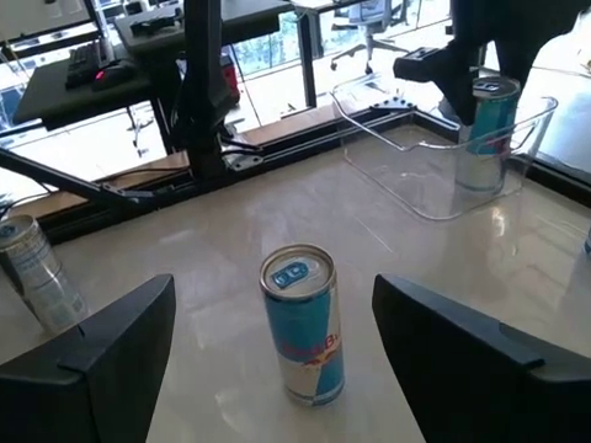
To keep a tool well away from the tilted silver can at (35, 266), on which side of the blue can at (302, 323) should it wait, right or left in the image? right
Sorting objects by depth in ascending order, with depth measured from the camera, which comes first, the blue can at (302, 323) or the tilted silver can at (35, 266)? the blue can
Towing the tilted silver can at (35, 266) and the blue can at (302, 323) away from the lens together, is the blue can at (302, 323) the trailing one? yes
To bring the tilted silver can at (35, 266) horizontally closer to the blue can at (302, 323), is moving it rightward in the image the wrong way? no
